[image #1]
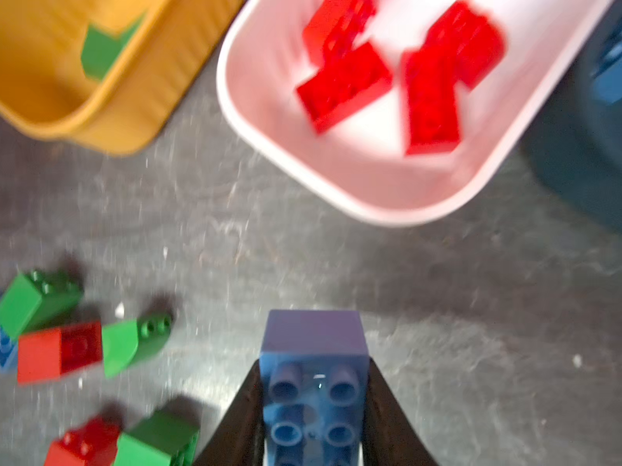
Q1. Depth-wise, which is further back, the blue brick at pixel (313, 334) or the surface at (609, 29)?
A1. The surface at (609, 29)

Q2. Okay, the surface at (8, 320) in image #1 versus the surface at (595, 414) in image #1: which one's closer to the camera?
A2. The surface at (595, 414) in image #1

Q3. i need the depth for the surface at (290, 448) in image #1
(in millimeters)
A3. 83 millimeters

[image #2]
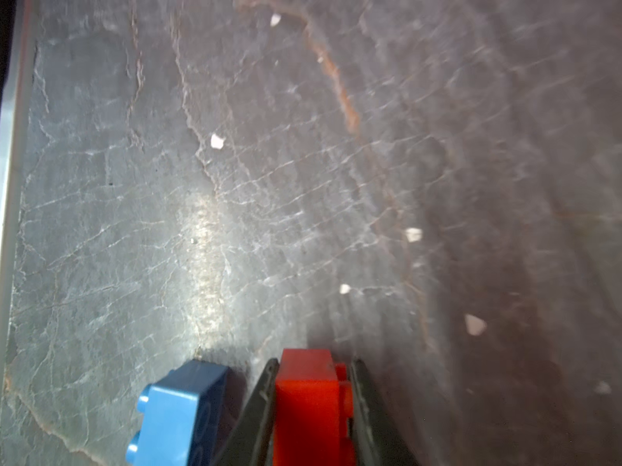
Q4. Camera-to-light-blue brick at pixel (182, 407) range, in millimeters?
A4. 96 millimeters

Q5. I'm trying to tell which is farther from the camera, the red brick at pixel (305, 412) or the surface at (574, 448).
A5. The surface at (574, 448)

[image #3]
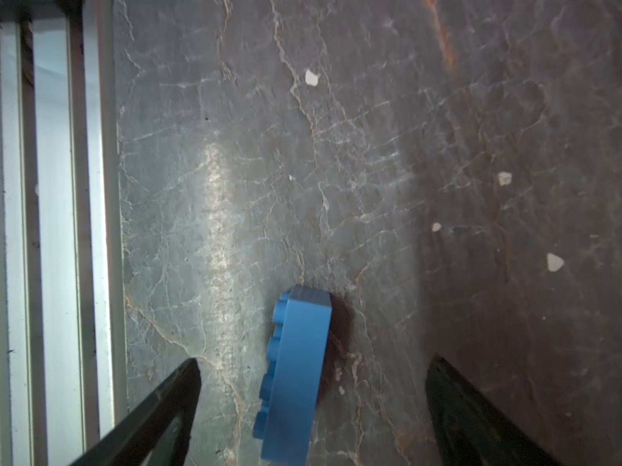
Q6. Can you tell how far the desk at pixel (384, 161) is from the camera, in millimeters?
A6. 142 millimeters

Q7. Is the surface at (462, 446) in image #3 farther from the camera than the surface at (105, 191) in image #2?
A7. No

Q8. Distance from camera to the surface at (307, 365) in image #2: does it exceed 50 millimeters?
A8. Yes

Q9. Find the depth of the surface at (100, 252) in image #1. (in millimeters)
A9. 230 millimeters

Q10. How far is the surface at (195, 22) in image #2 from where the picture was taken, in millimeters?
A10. 157 millimeters

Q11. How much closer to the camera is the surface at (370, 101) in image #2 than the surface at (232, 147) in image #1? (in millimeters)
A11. 75 millimeters

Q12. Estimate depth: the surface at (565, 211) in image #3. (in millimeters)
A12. 139 millimeters

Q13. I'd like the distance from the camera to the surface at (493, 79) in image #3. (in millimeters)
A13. 140 millimeters

